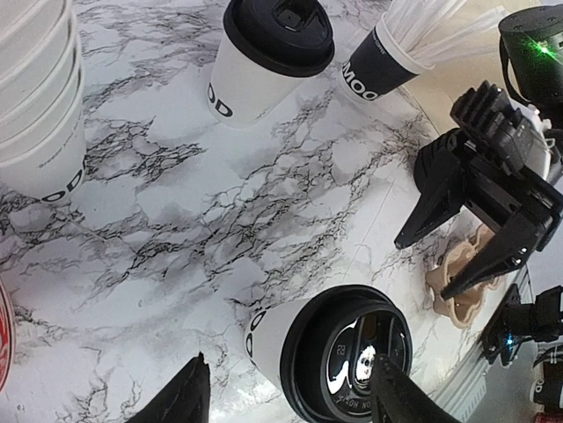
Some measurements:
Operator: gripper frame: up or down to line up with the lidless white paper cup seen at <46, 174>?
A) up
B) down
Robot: A)
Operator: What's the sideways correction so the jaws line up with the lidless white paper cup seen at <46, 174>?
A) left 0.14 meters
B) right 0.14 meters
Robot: A)
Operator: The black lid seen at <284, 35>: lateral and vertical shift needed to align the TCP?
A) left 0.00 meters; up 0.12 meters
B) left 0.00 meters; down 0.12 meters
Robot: A)
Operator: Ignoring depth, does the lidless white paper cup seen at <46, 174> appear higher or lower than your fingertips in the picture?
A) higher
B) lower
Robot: A)
